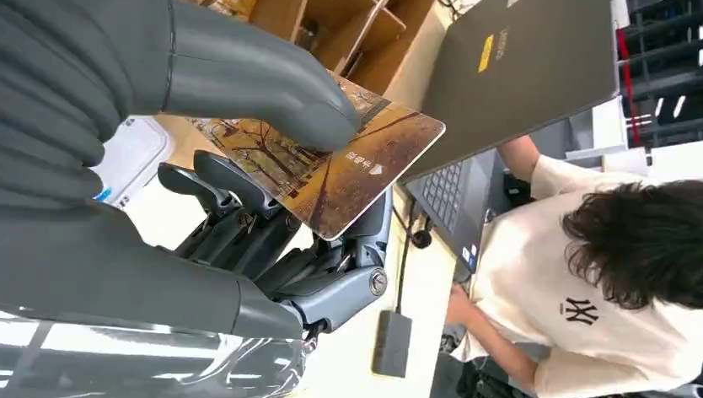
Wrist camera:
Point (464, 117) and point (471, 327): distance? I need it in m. 0.635 meters.
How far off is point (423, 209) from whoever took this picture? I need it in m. 0.512 meters.
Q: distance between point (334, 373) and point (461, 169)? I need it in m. 0.404 meters.
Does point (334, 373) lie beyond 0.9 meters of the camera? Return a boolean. False
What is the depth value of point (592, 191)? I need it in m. 0.812 meters.
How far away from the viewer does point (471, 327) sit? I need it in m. 0.894 meters.
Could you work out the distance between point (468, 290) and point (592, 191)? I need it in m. 0.365 meters.
